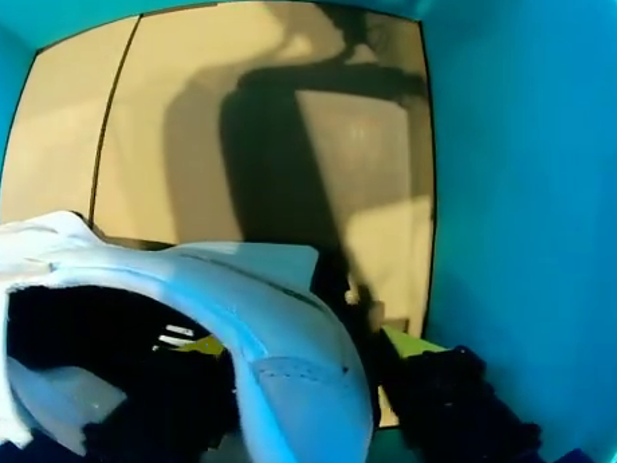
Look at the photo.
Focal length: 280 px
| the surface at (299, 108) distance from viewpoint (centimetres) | 15.0 |
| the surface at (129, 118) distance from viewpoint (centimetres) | 14.4 |
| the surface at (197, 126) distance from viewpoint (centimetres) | 14.7 |
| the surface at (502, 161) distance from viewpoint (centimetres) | 9.2 |
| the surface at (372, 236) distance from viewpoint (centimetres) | 15.1 |
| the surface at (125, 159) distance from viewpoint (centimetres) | 14.4 |
